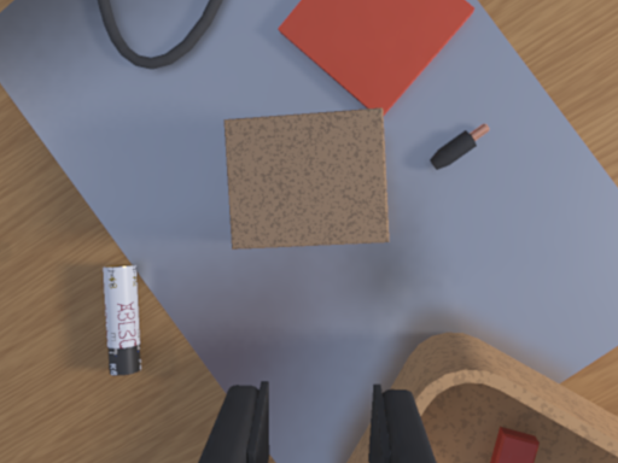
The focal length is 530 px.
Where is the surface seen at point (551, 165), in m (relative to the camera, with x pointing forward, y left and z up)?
(0.294, -0.136, 0.037)

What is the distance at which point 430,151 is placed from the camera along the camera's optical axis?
11.98 inches

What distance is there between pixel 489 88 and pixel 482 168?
0.045 metres

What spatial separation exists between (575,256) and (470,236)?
59 mm

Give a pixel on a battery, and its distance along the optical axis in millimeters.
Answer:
(122, 320), 318 millimeters

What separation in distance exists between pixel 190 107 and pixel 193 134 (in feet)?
0.052

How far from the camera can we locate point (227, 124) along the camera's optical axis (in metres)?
0.256

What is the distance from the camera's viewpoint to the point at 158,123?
1.076 feet

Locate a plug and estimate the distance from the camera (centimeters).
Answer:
(458, 147), 29.1 centimeters

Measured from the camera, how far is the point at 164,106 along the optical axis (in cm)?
32.7

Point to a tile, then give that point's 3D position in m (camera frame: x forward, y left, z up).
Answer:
[375,23], at (0.299, -0.038, 0.116)

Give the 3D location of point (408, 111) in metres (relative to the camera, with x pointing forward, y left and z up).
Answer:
(0.305, -0.057, 0.069)

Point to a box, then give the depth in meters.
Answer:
(307, 179), 0.251 meters

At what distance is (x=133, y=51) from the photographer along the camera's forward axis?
324 millimetres

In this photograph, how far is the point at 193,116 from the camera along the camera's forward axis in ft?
1.065

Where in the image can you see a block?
(512, 461)

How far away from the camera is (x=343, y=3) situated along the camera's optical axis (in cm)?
30.1

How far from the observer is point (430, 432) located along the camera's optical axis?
12.10 inches
